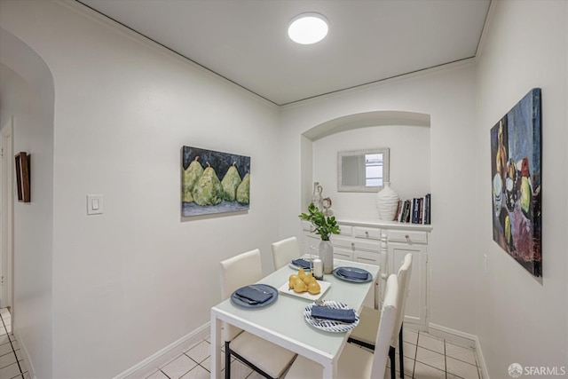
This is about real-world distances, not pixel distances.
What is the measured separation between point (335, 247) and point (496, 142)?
1.74 meters

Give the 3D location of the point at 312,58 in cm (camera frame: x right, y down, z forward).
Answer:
(25, -112, 203)

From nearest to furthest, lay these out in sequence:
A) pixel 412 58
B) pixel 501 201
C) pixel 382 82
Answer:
pixel 501 201 → pixel 412 58 → pixel 382 82

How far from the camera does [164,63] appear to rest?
1.89m

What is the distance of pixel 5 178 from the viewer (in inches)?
102

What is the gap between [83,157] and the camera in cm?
145

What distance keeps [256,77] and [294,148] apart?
992 mm

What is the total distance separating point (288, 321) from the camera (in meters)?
1.17

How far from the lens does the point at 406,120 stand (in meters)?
2.64

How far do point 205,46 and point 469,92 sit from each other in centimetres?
225

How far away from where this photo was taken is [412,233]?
7.53ft

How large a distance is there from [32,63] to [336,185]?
2.82 m

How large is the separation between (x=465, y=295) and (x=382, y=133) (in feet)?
5.83

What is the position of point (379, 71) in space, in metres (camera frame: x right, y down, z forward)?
(0.90, -1.12, 2.25)

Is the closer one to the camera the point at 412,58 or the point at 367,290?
the point at 367,290

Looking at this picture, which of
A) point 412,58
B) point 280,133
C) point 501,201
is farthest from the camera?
point 280,133

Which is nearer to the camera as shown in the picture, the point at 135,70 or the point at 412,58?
the point at 135,70

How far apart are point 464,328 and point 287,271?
1687 millimetres

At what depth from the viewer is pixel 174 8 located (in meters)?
1.48

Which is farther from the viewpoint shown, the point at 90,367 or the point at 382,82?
the point at 382,82

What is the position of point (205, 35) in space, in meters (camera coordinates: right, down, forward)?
(-0.58, -1.13, 1.75)

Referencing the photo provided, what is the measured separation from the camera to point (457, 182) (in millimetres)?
2100

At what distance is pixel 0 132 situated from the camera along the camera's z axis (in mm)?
2568
